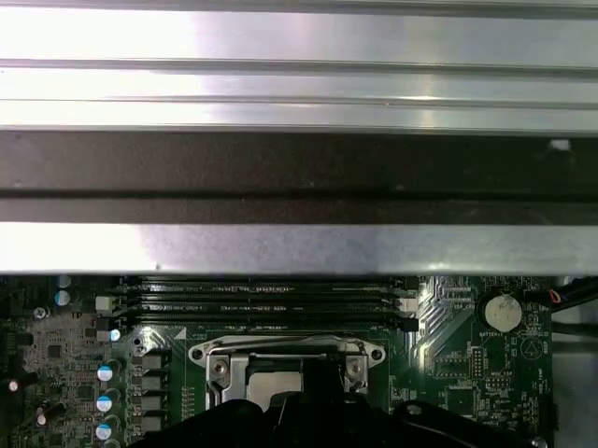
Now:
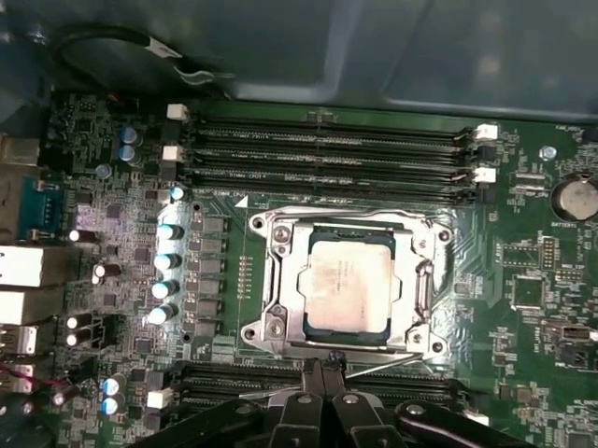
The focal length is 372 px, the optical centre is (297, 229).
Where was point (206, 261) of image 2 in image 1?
[148, 397]
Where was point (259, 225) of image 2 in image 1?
[198, 356]
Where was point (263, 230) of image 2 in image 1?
[202, 361]
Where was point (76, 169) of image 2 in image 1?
[14, 311]
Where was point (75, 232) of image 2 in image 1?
[14, 383]
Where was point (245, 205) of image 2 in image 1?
[183, 337]
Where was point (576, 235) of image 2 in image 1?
[502, 343]
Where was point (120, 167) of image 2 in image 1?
[58, 307]
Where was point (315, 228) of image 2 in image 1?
[251, 358]
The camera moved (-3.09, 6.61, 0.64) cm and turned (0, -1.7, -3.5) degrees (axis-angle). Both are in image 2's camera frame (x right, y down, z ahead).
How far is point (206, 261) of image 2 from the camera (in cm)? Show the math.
Same point in image 1: (148, 397)
Lens distortion: small
With the camera's turn undone = (148, 397) rotated by (0, 1.7, 3.5) degrees = (151, 386)
Disparity in y = 386 − 261 = 125 px
Pixels from centre = 386 − 229 = 157 px
Depth = (focal length × move down − pixels from centre × move ahead) / disparity = (372 × 6.61 − 157 × 0.64) / 125 = (2458.92 − 100.48) / 125 = 2358.44 / 125 = 18.9 cm
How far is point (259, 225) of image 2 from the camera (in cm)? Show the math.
Same point in image 1: (198, 356)
Lens distortion: small
With the camera's turn undone = (198, 356) rotated by (0, 1.7, 3.5) degrees = (202, 349)
Disparity in y = 349 − 225 = 124 px
Pixels from centre = 349 − 229 = 120 px
Depth = (focal length × move down − pixels from centre × move ahead) / disparity = (372 × 6.61 − 120 × 0.64) / 124 = (2458.92 − 76.8) / 124 = 2382.12 / 124 = 19.2 cm
